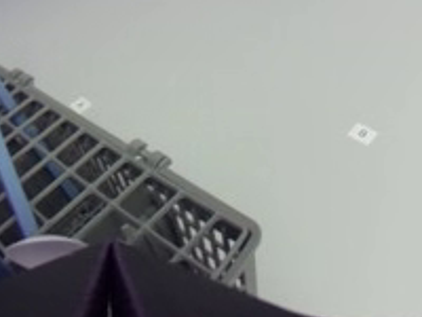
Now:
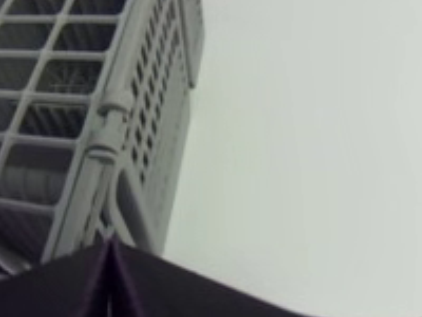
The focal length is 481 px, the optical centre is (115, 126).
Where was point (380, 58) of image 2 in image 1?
[316, 282]
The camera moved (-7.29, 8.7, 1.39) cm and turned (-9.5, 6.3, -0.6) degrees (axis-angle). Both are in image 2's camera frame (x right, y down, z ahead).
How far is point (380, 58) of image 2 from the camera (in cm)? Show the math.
Same point in image 1: (316, 282)
Lens distortion: too large to triangulate
Depth ≈ 25.2 cm
